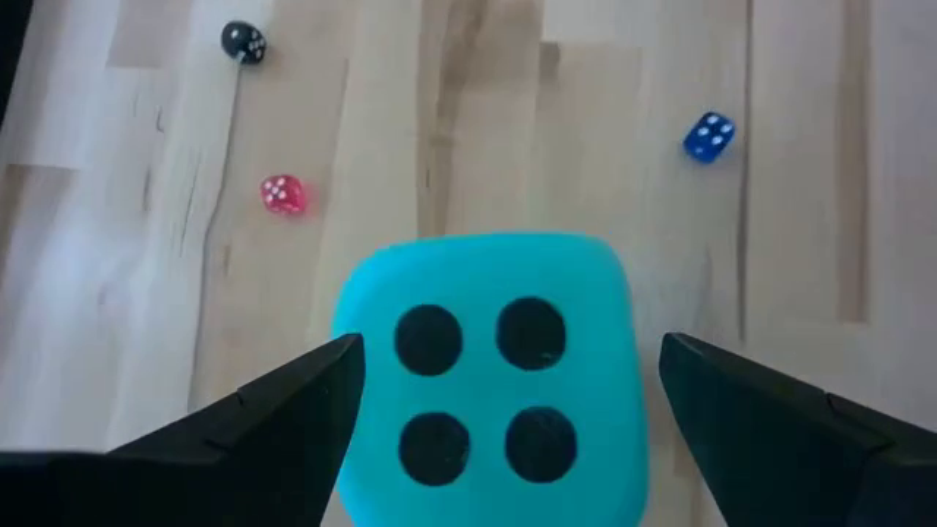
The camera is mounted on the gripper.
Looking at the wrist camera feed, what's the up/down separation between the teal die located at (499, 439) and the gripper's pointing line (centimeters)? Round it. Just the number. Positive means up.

-2

